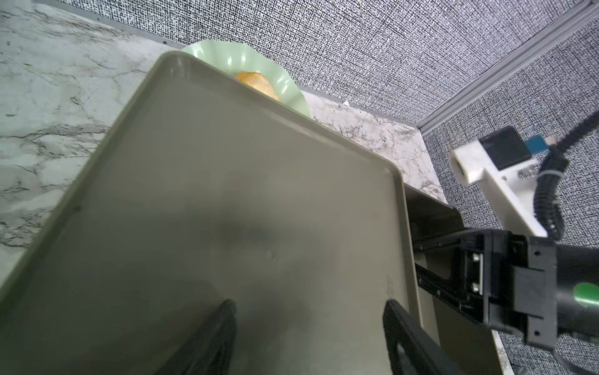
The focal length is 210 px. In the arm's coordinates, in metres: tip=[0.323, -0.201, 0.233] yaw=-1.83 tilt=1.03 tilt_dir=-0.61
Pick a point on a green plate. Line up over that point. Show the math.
Green plate: at (234, 57)
Going straight down, the gripper lands at: (290, 307)
Gap right in the picture ≈ -0.045 m
Gap up in the picture ≈ 0.358 m
Picture right, in the arm's axes = (cos(yaw), sin(yaw)) = (cos(-1.83), sin(-1.83)) = (-0.256, -0.967)
Picture up, in the arm's axes = (-sin(yaw), cos(yaw)) = (0.967, -0.256)
Move = gap right · picture right + gap up · picture up = -0.045 · (-0.256, -0.967) + 0.358 · (0.967, -0.256) = (0.358, -0.048) m
Target = tip + move = (0.323, -0.201) + (0.358, -0.048) = (0.681, -0.249) m
Length of the move = √(0.358² + (-0.048)²) = 0.361 m
Lined up already (within 0.02 m)? 0.361 ≥ 0.02, so no
